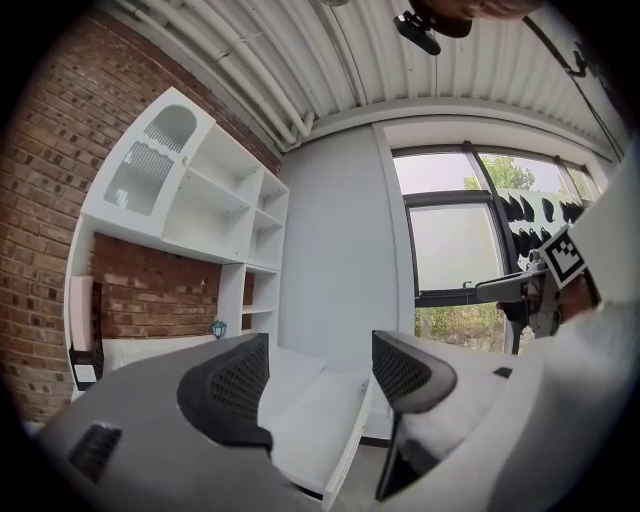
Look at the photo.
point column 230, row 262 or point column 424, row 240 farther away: point column 424, row 240
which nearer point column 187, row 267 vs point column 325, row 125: point column 187, row 267
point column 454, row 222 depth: 103.6 cm
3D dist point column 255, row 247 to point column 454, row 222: 167.2 cm
